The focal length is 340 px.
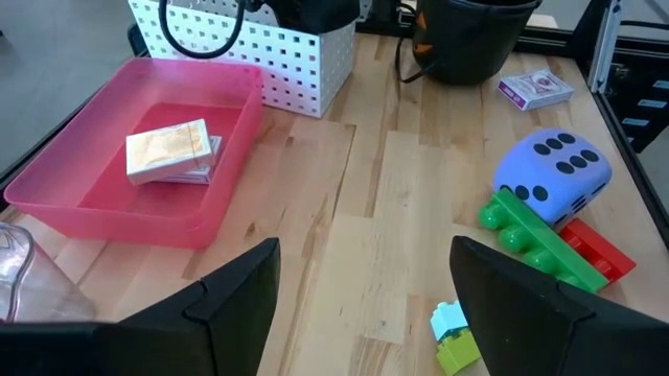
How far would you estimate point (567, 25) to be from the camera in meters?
0.705

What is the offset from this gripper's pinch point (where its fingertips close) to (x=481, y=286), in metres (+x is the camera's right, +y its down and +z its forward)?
(0.027, 0.006, -0.023)

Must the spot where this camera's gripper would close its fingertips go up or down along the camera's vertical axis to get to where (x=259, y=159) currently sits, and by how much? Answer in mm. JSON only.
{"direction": "up", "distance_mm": 60}

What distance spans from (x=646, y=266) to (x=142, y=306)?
0.503 m

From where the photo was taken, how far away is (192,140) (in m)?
0.392

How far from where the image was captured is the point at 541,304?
66mm

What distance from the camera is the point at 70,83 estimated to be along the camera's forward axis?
2.043 metres

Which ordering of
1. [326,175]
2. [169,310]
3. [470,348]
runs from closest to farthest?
[169,310]
[470,348]
[326,175]

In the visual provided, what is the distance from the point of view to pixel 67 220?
0.316 meters

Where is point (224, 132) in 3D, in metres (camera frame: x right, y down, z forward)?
(-0.155, -0.081, 0.463)

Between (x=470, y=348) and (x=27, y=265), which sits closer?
(x=27, y=265)

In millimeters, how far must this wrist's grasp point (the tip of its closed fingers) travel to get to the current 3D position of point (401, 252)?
254

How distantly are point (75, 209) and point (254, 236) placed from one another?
160mm

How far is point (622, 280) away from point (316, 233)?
12.41 inches

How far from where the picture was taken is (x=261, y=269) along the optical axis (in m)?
0.084

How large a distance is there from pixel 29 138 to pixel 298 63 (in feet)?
6.629

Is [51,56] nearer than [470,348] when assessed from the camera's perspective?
No

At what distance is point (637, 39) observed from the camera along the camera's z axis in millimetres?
630

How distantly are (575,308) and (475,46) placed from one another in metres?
0.495

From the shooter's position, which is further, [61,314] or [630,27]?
[630,27]

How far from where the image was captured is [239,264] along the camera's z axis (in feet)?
0.274

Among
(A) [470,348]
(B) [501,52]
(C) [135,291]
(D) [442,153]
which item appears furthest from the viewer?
(B) [501,52]

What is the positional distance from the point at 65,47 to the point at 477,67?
112.99 inches

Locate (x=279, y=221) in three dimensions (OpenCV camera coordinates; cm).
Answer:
(-6.4, 3.4, 37.3)

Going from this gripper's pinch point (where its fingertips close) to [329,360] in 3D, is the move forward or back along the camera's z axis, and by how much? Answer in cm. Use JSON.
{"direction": "forward", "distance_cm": 17.5}

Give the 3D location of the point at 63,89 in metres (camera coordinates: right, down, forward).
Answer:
(-1.641, -0.609, 2.003)

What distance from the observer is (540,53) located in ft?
2.055
